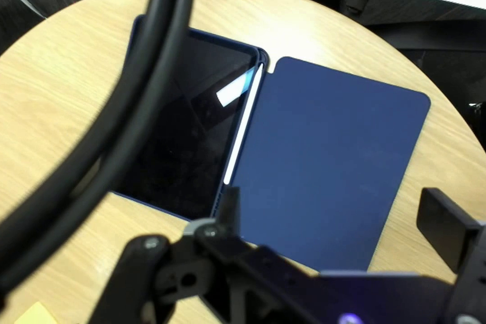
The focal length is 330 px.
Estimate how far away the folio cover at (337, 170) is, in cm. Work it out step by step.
True size ~ 20.5 cm
Edge pixels: (245, 140), (397, 190)
Size in the image = sqrt((397 - 245)**2 + (190 - 140)**2) = 160 px
Depth = focal length * true size / size in the image = 330 * 20.5 / 160 = 42.3 cm
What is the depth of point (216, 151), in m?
0.448
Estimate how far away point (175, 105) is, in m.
0.452
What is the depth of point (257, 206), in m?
0.448
